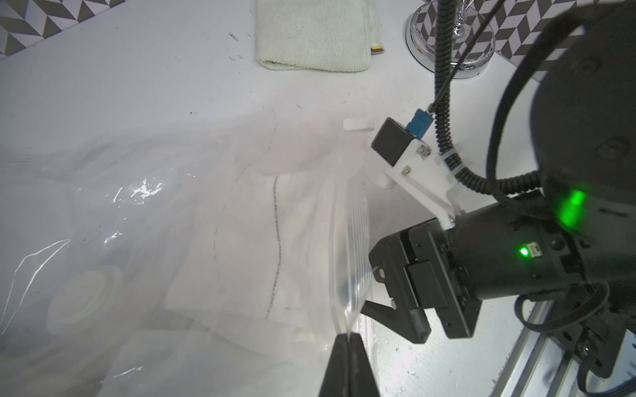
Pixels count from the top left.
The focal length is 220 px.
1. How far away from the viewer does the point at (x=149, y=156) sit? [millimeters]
268 millimeters
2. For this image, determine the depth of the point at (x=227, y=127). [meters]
0.29 meters
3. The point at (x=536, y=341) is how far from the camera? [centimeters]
25 centimeters
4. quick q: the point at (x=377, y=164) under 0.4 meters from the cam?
yes
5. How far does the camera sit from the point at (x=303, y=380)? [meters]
0.22 meters
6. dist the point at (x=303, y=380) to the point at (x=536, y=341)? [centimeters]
26 centimeters
